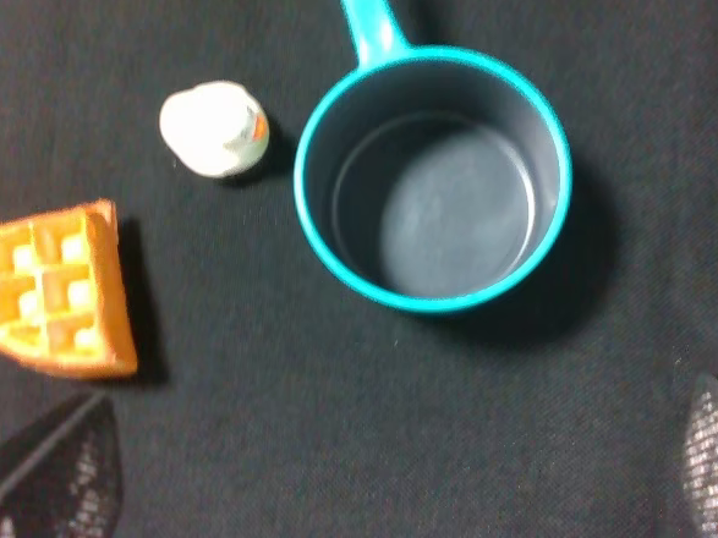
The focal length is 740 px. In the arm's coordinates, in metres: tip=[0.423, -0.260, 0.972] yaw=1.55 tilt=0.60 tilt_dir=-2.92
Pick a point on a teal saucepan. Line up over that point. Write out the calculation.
Teal saucepan: at (434, 185)
Going straight down, the gripper lands at: (449, 402)
Offset right in the image ≈ -0.005 m
Offset up in the image ≈ 0.102 m
Image right, in the arm's axes = (cos(yaw), sin(yaw)) = (cos(1.55), sin(1.55)) = (0.021, 1.000)
Image up, in the arm's axes = (-sin(yaw), cos(yaw)) = (-1.000, 0.021)
Move = offset right × image right + offset up × image up = -0.005 × (0.021, 1.000) + 0.102 × (-1.000, 0.021) = (-0.102, -0.003) m
New position = tip + move = (0.423, -0.260) + (-0.102, -0.003) = (0.321, -0.263) m
Distance to move = √((-0.102)² + (-0.003)²) = 0.102 m
Lined up before the move (within 0.02 m)? 0.102 ≥ 0.02, so no
